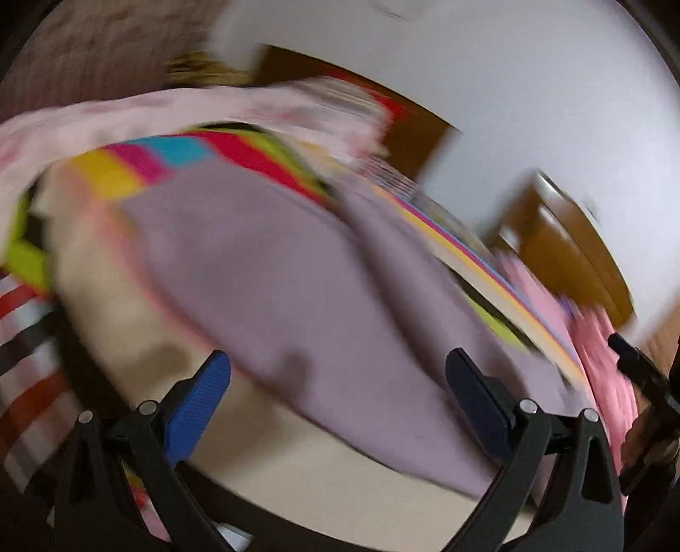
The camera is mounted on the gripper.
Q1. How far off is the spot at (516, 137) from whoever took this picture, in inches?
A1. 45.6

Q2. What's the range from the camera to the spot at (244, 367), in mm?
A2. 148

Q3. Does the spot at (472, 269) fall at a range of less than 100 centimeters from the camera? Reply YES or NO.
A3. YES

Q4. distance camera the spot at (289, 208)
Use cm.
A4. 22.8

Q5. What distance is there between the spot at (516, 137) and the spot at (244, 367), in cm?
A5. 178.7

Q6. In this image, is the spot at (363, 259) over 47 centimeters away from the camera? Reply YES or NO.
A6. NO

